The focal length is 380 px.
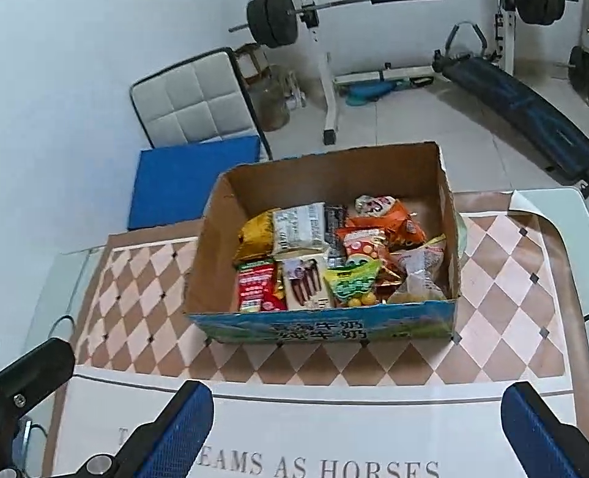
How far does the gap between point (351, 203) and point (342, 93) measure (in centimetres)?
175.6

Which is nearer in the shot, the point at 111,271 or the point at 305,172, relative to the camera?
the point at 305,172

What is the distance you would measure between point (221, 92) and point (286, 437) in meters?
1.028

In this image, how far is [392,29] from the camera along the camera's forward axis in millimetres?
1815

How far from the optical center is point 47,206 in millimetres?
828

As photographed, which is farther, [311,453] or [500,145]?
[500,145]

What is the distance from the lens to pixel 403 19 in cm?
175.2

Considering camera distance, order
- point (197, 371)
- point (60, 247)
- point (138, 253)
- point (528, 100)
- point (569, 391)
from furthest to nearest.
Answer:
point (528, 100)
point (60, 247)
point (138, 253)
point (197, 371)
point (569, 391)

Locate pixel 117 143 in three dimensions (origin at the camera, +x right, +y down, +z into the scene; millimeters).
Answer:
(-580, -314, 1104)

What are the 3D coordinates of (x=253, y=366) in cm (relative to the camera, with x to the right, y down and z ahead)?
(-6.0, 17.3, 49.8)

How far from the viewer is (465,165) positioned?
1556 mm

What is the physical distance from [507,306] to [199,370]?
442 mm

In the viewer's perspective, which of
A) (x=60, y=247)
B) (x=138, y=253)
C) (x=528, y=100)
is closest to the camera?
(x=138, y=253)

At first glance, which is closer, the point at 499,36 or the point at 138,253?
the point at 138,253

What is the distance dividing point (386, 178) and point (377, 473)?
41.2 centimetres

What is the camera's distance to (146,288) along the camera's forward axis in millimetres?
659

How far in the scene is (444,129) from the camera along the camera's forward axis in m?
1.740

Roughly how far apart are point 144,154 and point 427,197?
1.003 m

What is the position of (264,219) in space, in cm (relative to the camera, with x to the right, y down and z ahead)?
(-4.6, -3.1, 58.1)

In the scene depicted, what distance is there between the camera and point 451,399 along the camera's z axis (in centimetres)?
38.6

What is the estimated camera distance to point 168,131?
4.080ft

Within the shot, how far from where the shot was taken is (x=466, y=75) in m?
1.632

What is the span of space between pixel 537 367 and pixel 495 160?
140.5 cm
